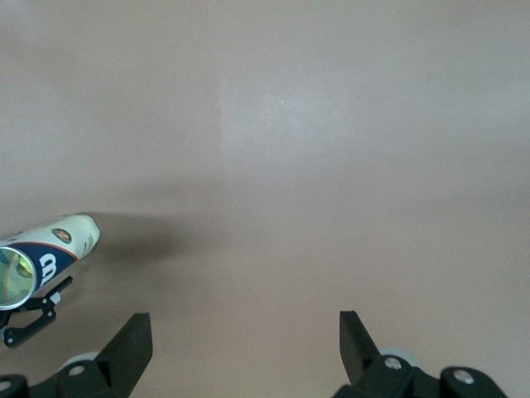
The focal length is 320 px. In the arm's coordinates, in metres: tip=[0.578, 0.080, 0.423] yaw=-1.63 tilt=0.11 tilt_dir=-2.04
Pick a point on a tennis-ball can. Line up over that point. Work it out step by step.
Tennis-ball can: pixel (34, 256)
Where the gripper would land: (235, 196)
Offset right in the image ≈ -0.237 m
Offset up in the image ≈ -0.034 m
Image right, in the arm's axes = (cos(yaw), sin(yaw)) = (cos(-1.63), sin(-1.63)) = (-0.059, -0.998)
Image up, in the arm's axes = (-sin(yaw), cos(yaw)) = (0.998, -0.059)
Move = offset right × image right + offset up × image up = -0.237 × (-0.059, -0.998) + (-0.034) × (0.998, -0.059) = (-0.020, 0.239) m
Goal = tip + move = (0.578, 0.080) + (-0.020, 0.239) = (0.558, 0.319) m
Length of the move = √((-0.020)² + 0.239²) = 0.240 m
Lined up before moving (within 0.02 m)? 0.240 ≥ 0.02, so no
